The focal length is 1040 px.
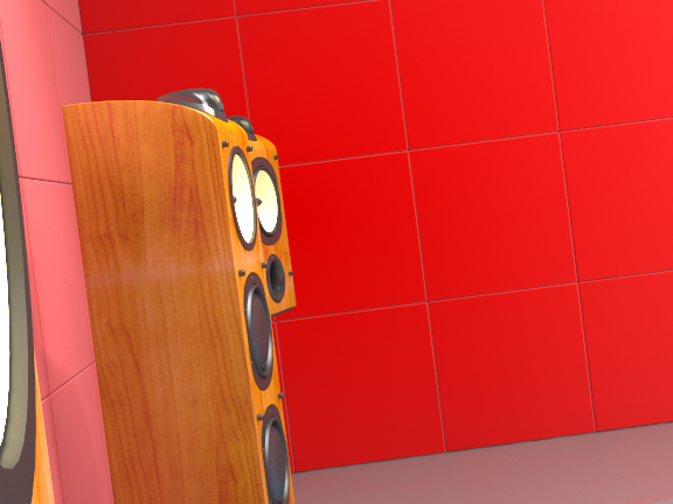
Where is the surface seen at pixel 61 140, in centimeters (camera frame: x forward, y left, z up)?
(281, 75, 30)

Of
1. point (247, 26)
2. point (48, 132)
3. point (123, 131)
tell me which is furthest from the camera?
point (247, 26)

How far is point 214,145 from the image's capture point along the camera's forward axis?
58.9 inches

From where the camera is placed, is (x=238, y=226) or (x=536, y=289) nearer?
(x=238, y=226)

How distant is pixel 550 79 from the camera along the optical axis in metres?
3.38

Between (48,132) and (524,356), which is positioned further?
(524,356)

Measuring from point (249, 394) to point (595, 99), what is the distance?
2.24m

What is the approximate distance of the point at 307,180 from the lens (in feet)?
11.0

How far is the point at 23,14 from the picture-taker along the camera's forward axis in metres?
2.56

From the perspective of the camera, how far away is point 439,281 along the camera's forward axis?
3.39 metres

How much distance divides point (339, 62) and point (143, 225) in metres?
1.95

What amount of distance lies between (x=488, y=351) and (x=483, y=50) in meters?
0.99

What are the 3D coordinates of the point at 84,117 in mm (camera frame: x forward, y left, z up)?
(1520, 371, 199)

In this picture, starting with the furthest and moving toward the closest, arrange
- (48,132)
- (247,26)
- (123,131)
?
(247,26), (48,132), (123,131)

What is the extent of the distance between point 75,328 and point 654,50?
6.73 feet

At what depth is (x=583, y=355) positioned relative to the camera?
342 cm

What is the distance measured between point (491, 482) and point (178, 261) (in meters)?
1.76

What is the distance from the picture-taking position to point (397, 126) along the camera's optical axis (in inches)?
133

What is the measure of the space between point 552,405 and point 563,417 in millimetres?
55

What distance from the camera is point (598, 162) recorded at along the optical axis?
3.40m

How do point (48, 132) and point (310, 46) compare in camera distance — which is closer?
point (48, 132)

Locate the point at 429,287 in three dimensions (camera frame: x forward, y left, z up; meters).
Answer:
(3.39, -0.30, -0.12)

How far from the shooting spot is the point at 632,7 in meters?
3.39
